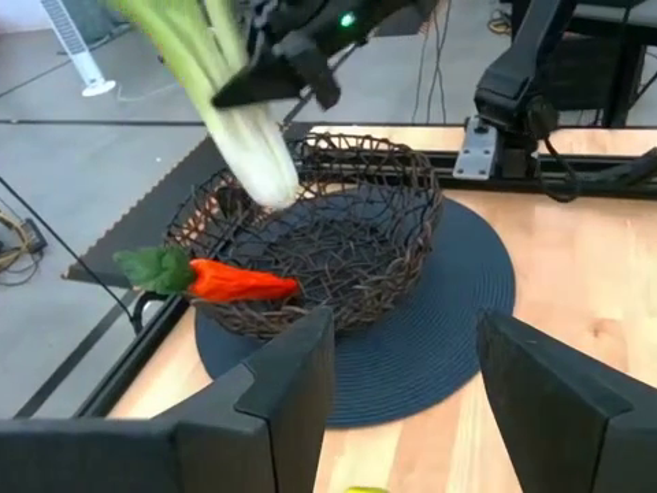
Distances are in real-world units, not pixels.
the spot at <390, 76> distance from the spot at <639, 278>	295.1 cm
farther from viewpoint the spot at <466, 237> vs the spot at <96, 186>	the spot at <96, 186>
the spot at <0, 237> observed depth	261.0 cm
